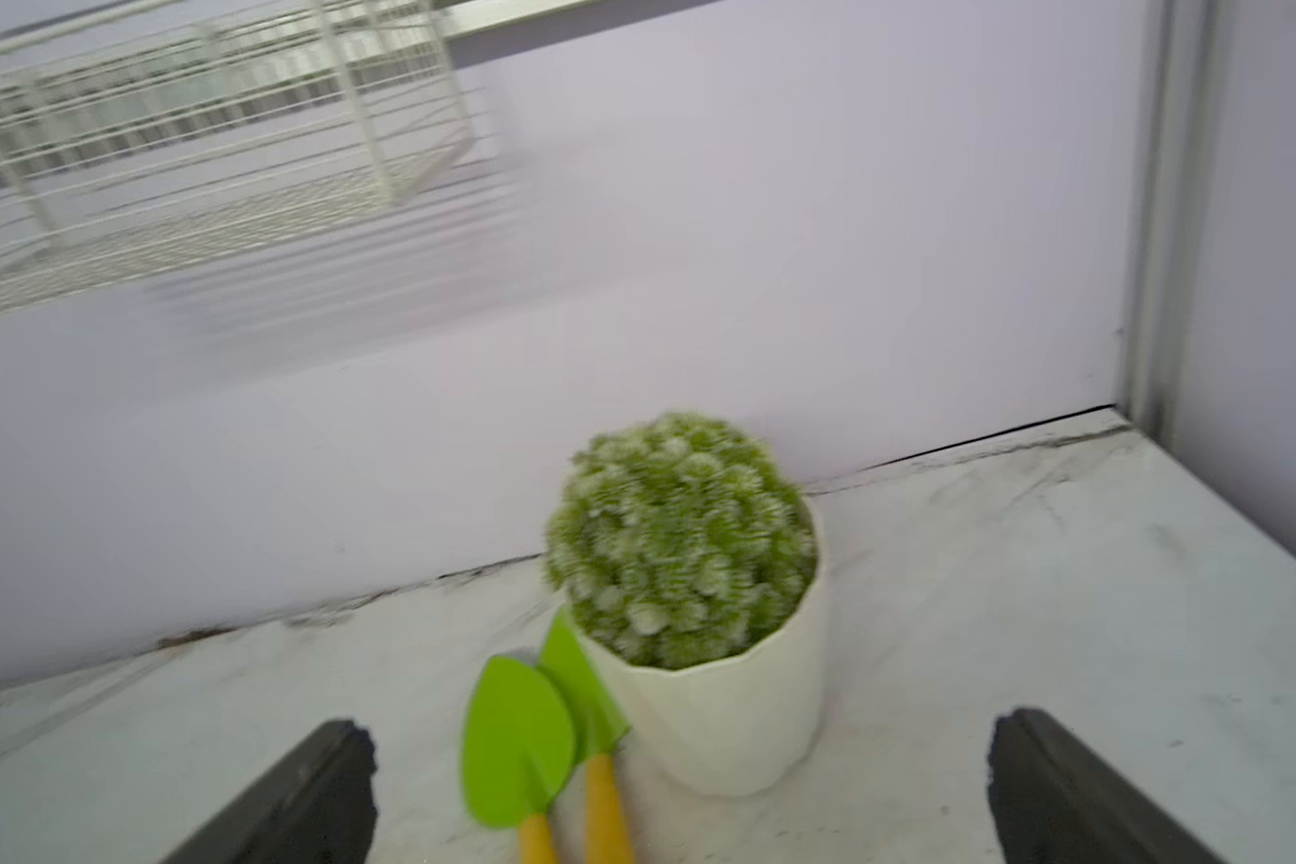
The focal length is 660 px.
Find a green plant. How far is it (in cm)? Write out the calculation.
Location: (678, 532)
Edges: (639, 425), (713, 658)
Size in the image = sqrt((713 - 639)^2 + (658 - 425)^2) = 244 px
Physical size ≈ 11.4 cm
Depth = focal length * physical size / size in the image = 660 * 11.4 / 244 = 30.8 cm
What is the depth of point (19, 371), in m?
0.456
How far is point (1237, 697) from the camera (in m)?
0.343
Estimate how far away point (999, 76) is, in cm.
42.2
